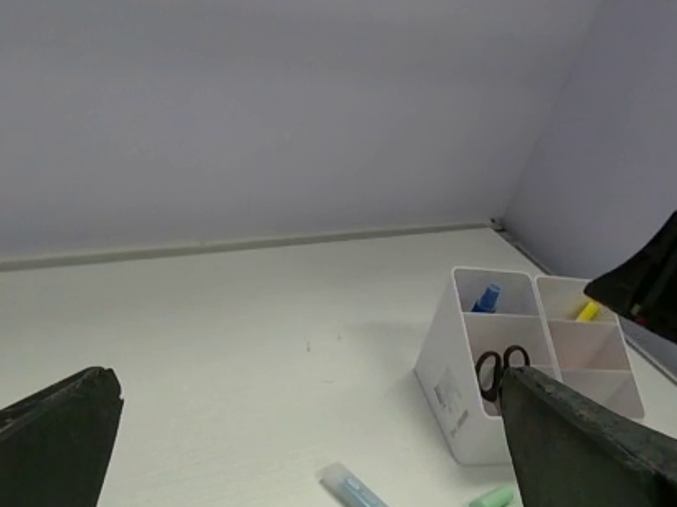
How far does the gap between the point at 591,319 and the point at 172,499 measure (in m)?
0.480

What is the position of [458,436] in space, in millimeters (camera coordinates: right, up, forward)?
(115, -176, 609)

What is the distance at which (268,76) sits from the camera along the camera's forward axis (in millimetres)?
758

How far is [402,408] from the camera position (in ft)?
2.137

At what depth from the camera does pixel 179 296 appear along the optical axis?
0.714 meters

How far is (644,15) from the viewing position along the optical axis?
35.04 inches

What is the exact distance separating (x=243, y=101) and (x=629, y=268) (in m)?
0.453

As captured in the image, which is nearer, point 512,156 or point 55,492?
point 55,492

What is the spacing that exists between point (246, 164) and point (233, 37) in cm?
15.6

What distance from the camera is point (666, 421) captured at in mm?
761

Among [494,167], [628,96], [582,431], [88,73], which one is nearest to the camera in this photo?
[582,431]

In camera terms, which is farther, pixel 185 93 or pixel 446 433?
pixel 185 93

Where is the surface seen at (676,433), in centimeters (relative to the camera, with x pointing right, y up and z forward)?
(39.3, -20.9, 73.4)

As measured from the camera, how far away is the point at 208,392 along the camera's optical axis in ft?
1.981

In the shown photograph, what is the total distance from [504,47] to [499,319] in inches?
17.50

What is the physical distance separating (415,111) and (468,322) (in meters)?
0.371

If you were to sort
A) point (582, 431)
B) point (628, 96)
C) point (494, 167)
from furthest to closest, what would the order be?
point (494, 167), point (628, 96), point (582, 431)

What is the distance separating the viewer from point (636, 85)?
90.3 cm

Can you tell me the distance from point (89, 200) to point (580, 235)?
2.307ft

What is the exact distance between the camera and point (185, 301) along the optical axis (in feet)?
2.327

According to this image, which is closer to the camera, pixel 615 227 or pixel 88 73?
pixel 88 73

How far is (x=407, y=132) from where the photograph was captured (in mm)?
907

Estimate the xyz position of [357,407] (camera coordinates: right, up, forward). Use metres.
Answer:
(0.019, -0.154, 0.637)
